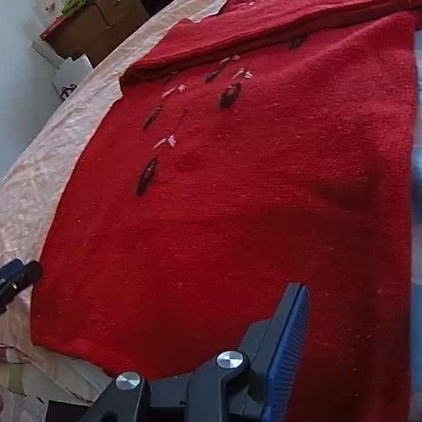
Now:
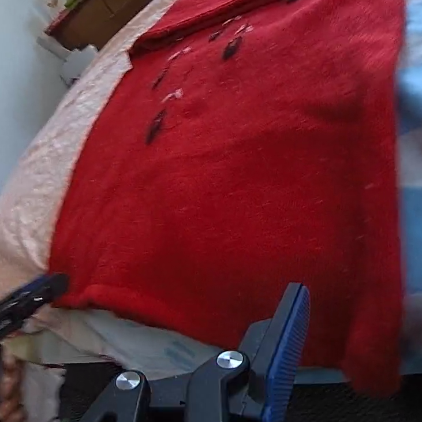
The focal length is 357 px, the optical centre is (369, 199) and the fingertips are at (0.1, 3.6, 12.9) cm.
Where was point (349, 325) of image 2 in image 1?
out of view
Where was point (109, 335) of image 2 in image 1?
[98, 385]
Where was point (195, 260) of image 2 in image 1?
[193, 339]
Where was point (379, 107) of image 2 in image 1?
[393, 197]
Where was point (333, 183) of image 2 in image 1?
[341, 276]
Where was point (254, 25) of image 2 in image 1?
[255, 70]
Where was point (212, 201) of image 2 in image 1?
[210, 279]
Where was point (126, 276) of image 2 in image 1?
[117, 341]
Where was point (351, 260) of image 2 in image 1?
[359, 359]
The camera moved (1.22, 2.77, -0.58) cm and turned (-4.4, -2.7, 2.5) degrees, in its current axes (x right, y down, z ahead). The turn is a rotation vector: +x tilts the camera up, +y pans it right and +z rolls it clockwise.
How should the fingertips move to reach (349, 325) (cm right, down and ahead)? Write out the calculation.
Match in image 1: out of view, so can't triangulate
Depth ≈ 13.1 cm
Right of the camera ≈ -0.8 cm
Down from the camera ≈ 4.8 cm
Offset = (right, down, depth) − fingertips = (-0.8, 4.8, 13.1) − (0.1, 3.6, 12.9) = (-0.9, 1.2, 0.2) cm
If I closed now, would that point be between the fingertips? maybe
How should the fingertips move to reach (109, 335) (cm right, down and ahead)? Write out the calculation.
Match in image 1: (98, 385)
Lens distortion: too large to triangulate
Depth ≈ 18.9 cm
Right of the camera ≈ -18.5 cm
Down from the camera ≈ 9.6 cm
Offset = (right, down, depth) − fingertips = (-18.5, 9.6, 18.9) − (0.1, 3.6, 12.9) = (-18.6, 6.0, 6.0) cm
If I closed now, would that point be between the fingertips? no
